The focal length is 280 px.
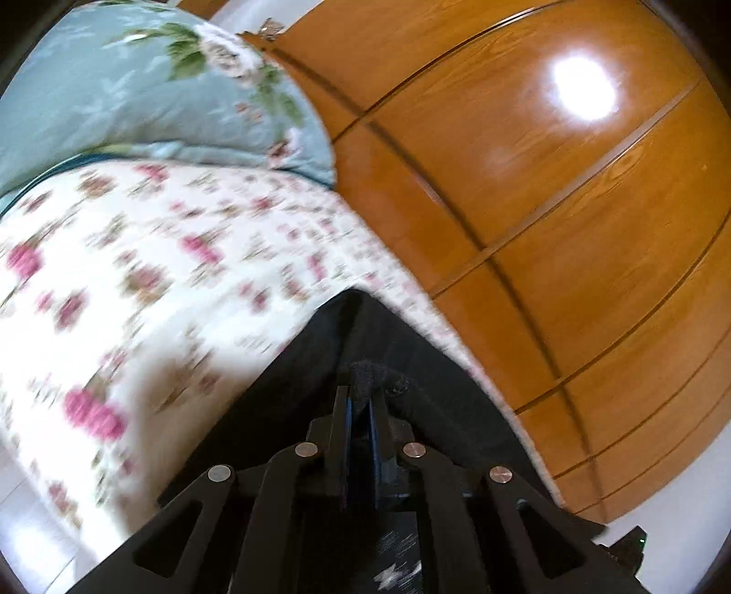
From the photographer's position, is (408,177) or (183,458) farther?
(408,177)

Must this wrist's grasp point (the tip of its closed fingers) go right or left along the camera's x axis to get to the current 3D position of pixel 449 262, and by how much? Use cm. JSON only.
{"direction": "right", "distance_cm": 17.9}

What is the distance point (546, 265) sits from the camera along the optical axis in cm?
48.4

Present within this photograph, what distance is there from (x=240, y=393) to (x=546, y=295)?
1.951 ft

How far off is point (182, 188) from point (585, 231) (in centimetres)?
66.3

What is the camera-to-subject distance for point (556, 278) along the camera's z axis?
0.48 meters

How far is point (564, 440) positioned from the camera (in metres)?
0.59

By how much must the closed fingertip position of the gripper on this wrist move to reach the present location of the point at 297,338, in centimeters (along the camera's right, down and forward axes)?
(-3.8, -2.3, 3.7)

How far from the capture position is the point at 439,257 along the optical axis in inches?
21.54

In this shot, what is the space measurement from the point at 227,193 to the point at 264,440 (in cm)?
20.6

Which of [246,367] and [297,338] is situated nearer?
[246,367]

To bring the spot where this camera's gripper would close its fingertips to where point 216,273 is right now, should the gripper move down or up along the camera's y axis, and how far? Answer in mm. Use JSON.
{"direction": "up", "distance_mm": 62}

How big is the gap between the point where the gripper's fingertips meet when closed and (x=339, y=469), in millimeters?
63

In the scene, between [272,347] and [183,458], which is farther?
[272,347]

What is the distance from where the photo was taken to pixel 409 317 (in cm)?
37.6

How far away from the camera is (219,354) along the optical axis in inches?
5.10

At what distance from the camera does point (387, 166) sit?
50.8cm

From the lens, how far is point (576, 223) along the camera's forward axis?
1.414 feet

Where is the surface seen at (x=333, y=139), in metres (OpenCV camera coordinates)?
(-0.057, -0.379, 0.511)

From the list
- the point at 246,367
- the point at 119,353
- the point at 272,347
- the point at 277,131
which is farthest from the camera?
the point at 277,131

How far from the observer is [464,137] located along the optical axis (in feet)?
1.46

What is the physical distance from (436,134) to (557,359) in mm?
559

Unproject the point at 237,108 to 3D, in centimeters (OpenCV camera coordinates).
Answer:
(-14.2, -24.3, 23.7)

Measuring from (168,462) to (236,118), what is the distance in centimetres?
33.5

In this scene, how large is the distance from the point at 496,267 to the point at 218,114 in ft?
1.76

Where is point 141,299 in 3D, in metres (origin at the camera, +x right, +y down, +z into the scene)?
(-0.106, -0.009, 0.107)

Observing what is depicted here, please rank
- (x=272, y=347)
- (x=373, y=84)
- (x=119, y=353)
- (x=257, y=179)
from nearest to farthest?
1. (x=119, y=353)
2. (x=272, y=347)
3. (x=257, y=179)
4. (x=373, y=84)
